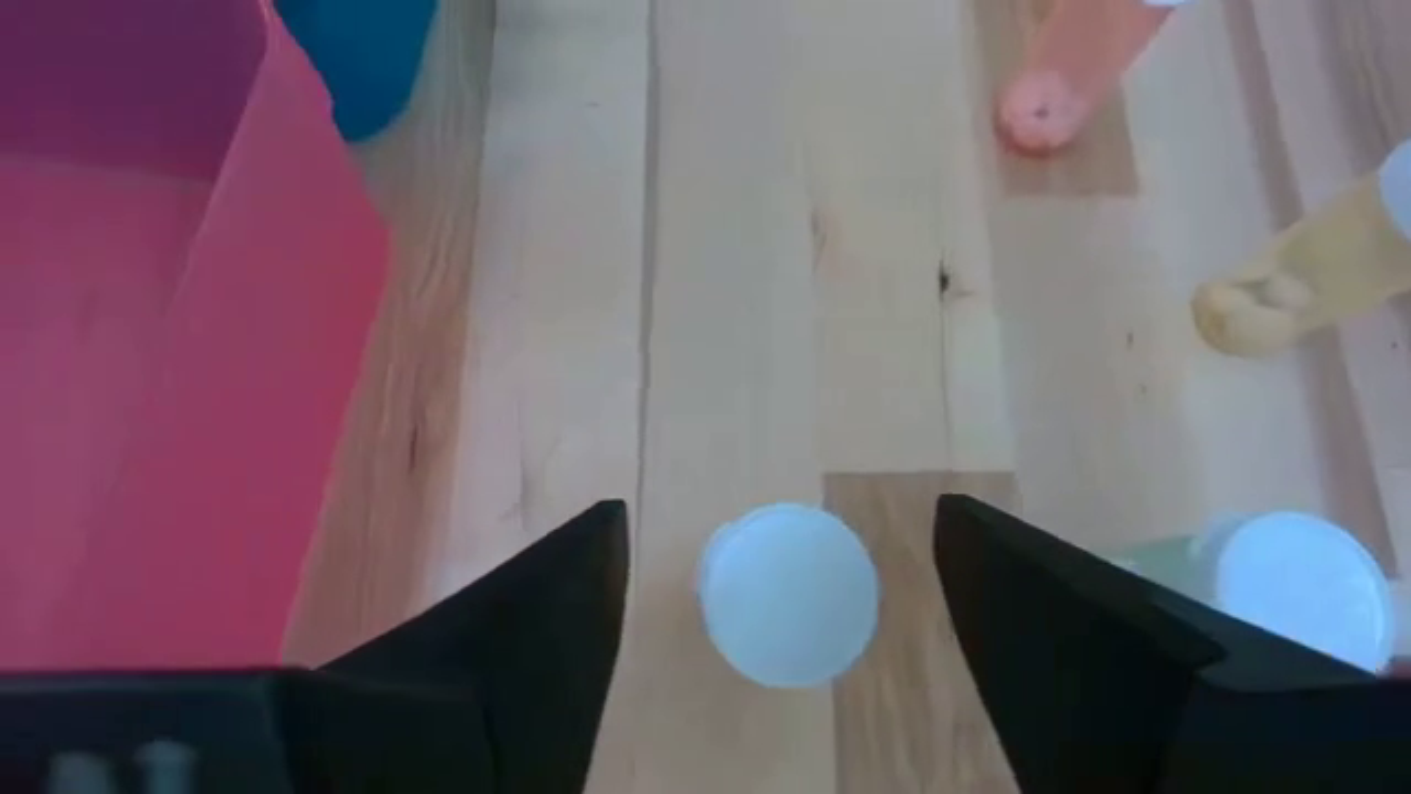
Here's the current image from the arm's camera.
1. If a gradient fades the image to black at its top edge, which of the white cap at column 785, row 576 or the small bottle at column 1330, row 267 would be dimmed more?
the small bottle
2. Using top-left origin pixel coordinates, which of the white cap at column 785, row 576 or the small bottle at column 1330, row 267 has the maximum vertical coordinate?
the white cap
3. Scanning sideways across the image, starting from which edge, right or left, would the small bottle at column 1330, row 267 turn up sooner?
right
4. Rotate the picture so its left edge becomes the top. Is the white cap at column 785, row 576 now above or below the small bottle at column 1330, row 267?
above
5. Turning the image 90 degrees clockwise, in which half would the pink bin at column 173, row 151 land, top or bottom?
top
